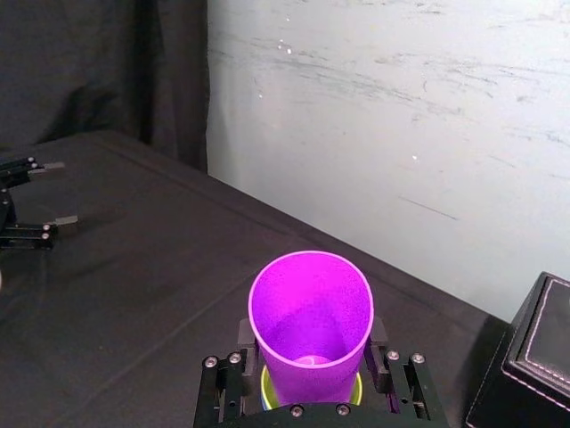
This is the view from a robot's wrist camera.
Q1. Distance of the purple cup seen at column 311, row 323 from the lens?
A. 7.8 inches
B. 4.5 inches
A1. A

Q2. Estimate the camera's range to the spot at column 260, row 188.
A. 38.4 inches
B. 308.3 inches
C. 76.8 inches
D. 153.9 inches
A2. A

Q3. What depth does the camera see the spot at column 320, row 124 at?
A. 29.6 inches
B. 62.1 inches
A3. A

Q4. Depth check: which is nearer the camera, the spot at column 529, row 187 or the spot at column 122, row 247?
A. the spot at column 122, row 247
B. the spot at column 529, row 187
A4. A

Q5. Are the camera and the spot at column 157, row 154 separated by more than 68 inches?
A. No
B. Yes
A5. A

